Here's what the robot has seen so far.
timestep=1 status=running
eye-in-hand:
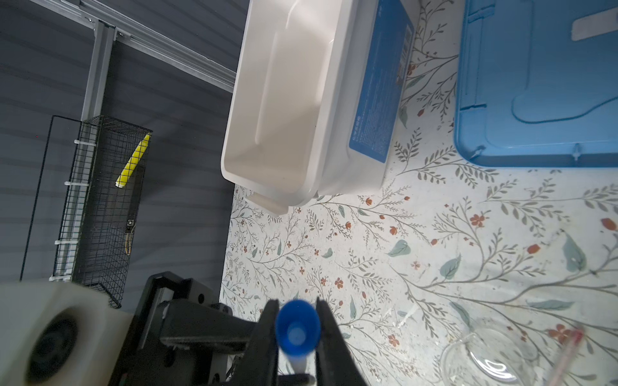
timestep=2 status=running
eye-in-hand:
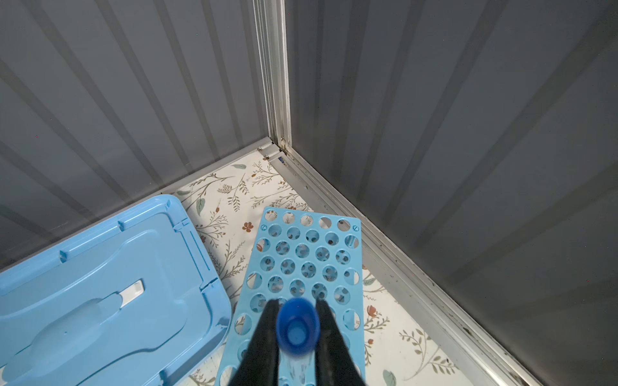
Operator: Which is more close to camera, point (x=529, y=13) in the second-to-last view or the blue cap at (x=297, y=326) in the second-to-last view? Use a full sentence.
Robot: Of the blue cap at (x=297, y=326) in the second-to-last view and point (x=529, y=13) in the second-to-last view, the one nearer the lens is the blue cap at (x=297, y=326) in the second-to-last view.
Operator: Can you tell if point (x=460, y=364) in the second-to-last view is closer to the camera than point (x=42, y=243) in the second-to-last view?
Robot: Yes
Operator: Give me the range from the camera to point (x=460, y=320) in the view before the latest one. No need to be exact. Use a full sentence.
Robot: The photo places point (x=460, y=320) in the view before the latest one at a depth of 0.24 metres.
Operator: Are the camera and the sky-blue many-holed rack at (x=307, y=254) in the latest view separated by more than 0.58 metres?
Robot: No
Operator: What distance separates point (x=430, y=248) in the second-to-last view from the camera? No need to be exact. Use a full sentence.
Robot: The distance between the lens and point (x=430, y=248) in the second-to-last view is 0.27 metres.
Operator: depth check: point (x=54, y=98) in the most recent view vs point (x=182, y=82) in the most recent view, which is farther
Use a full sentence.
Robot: Comparing point (x=54, y=98) in the most recent view with point (x=182, y=82) in the most recent view, the object at greater depth is point (x=182, y=82) in the most recent view.
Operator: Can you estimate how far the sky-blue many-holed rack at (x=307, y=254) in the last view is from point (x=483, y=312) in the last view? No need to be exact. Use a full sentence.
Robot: Taking depth into account, point (x=483, y=312) in the last view and the sky-blue many-holed rack at (x=307, y=254) in the last view are 0.24 metres apart.
